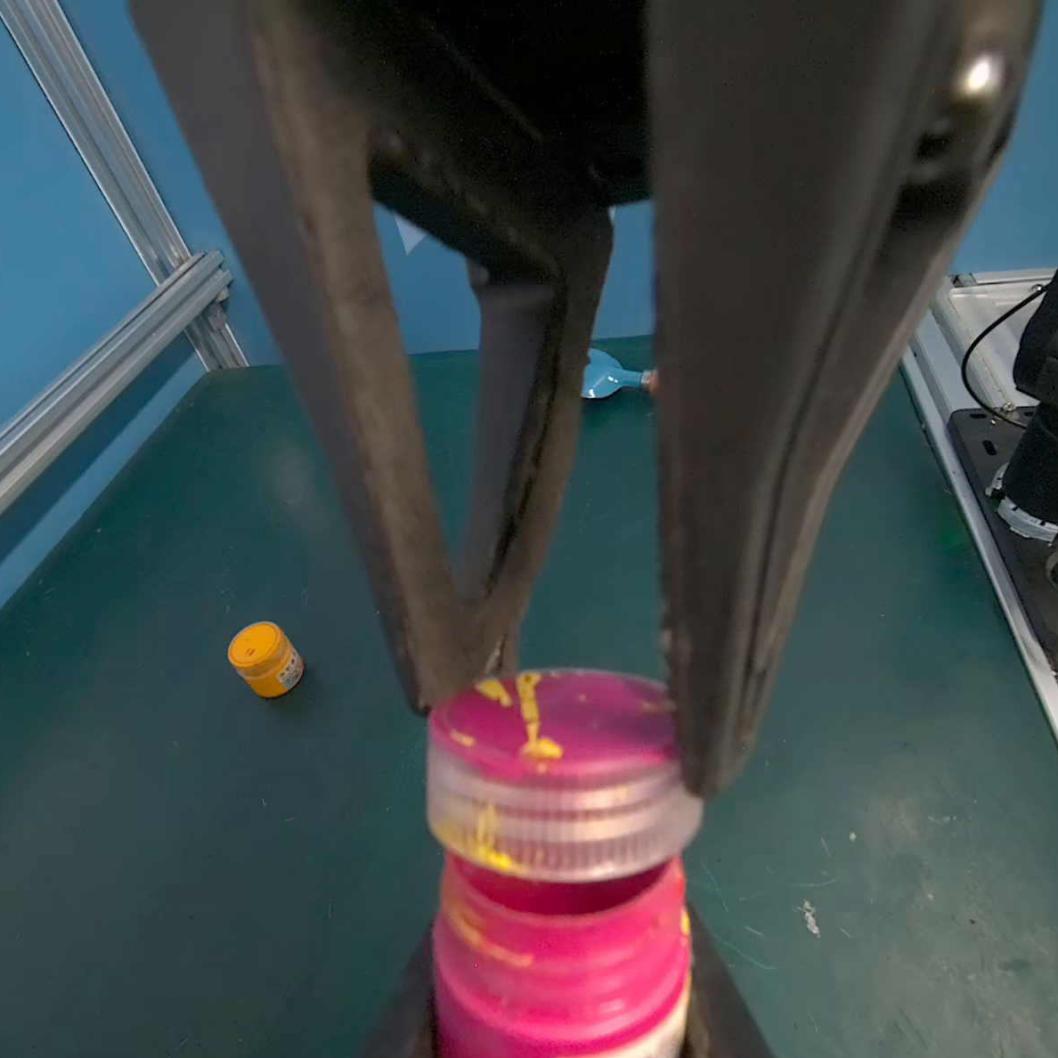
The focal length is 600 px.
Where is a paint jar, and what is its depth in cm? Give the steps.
Location: (264, 655)
Edges: (243, 629), (288, 689)
Size in pixels = √((288 - 243)² + (689 - 629)²) = 75 px
True size ≈ 4.3 cm
Depth = focal length × true size / size in pixels = 600 × 4.3 / 75 = 34.4 cm
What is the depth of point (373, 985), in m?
0.269
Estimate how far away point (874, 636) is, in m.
0.347
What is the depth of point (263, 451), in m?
0.545
